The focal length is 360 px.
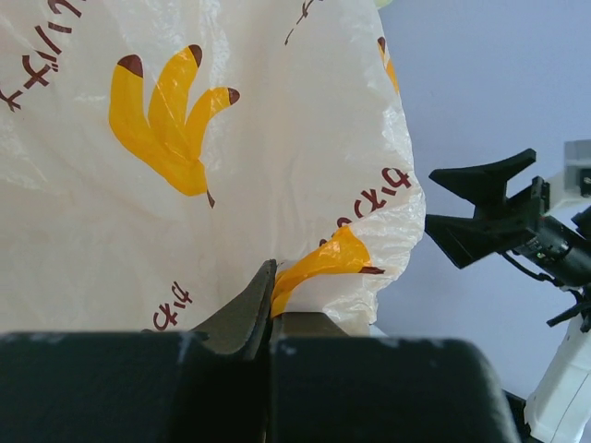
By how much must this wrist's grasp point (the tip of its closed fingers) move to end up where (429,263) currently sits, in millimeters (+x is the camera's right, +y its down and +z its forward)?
(316, 69, 677)

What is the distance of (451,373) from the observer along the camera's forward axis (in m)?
0.031

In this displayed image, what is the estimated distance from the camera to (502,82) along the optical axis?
0.680m

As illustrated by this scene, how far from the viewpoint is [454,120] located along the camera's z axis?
0.735 meters

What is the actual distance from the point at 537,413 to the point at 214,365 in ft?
1.995

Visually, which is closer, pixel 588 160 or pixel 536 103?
pixel 588 160

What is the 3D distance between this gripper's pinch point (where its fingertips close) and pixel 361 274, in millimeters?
42

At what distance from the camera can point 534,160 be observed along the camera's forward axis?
1.440ft

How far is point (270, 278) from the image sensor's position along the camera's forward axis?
0.121 m

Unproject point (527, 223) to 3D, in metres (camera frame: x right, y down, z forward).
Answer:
(0.244, -0.002, 0.375)

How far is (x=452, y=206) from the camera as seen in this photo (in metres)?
0.775

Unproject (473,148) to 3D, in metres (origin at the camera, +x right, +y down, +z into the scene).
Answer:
(0.365, -0.158, 0.732)

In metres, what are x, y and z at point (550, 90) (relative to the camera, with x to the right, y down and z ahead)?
(0.466, -0.244, 0.649)

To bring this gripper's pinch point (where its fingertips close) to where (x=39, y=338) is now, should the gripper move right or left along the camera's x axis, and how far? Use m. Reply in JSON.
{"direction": "left", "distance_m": 0.019}

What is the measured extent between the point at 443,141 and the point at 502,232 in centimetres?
41.7

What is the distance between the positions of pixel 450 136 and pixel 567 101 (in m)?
0.200

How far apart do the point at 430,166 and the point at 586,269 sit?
41.2 centimetres

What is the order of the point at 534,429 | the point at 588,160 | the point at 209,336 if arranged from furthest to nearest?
the point at 534,429
the point at 588,160
the point at 209,336

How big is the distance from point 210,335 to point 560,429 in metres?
0.593

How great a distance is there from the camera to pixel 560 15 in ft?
2.026

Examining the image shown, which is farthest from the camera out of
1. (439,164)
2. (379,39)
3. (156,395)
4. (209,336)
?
(439,164)

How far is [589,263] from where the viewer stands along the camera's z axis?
0.407m

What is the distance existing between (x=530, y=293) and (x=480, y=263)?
11.0cm

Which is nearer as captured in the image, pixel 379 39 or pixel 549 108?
pixel 379 39

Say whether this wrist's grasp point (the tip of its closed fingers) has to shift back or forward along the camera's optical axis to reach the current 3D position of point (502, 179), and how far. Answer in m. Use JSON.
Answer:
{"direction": "forward", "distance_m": 0.316}

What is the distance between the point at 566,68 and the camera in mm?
631

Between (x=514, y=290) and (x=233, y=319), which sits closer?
(x=233, y=319)
